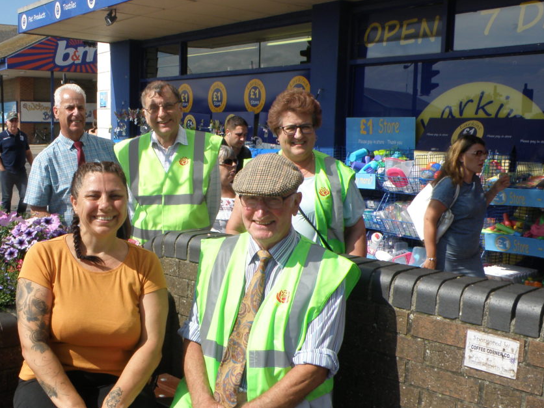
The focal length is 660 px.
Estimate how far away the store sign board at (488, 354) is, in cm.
226.6
